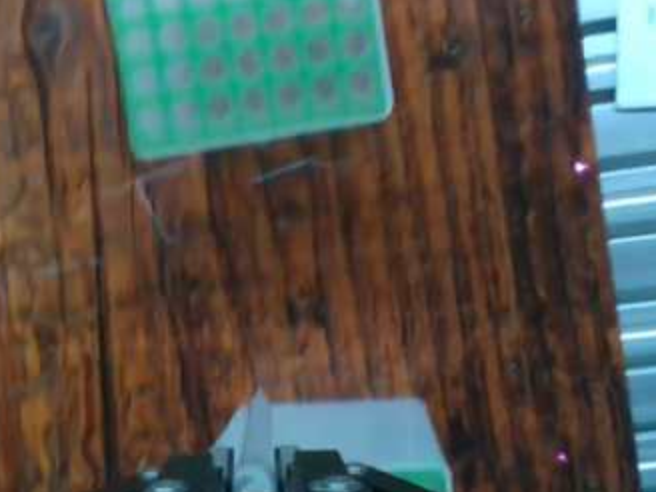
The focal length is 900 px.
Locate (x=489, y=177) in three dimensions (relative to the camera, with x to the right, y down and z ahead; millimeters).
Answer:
(97, -42, 550)

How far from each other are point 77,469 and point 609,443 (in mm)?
333

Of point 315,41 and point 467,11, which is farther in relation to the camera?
point 467,11

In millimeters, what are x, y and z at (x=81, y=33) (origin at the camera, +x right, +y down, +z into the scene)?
(-154, -132, 550)

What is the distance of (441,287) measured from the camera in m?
0.558

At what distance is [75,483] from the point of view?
58.4cm

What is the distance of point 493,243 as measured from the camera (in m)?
0.554

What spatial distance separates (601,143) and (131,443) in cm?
34.5

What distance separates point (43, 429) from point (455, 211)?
298 millimetres

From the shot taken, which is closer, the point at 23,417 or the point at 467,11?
the point at 467,11

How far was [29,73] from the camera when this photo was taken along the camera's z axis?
0.554 metres

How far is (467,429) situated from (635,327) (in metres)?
0.118

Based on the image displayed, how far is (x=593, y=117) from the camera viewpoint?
1.784 ft

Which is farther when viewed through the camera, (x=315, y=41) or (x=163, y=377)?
(x=163, y=377)

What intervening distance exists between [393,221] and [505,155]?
77mm

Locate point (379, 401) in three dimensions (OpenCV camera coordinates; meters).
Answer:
(0.031, 0.096, 0.568)

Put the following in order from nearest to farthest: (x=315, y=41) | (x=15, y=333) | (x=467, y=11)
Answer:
(x=315, y=41) → (x=467, y=11) → (x=15, y=333)

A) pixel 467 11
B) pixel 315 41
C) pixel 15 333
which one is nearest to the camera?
pixel 315 41

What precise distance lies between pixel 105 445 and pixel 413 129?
280 mm

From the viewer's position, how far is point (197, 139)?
0.422 meters

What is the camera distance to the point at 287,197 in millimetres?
556

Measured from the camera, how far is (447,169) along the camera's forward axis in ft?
1.805

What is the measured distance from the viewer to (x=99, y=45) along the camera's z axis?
1.806 feet
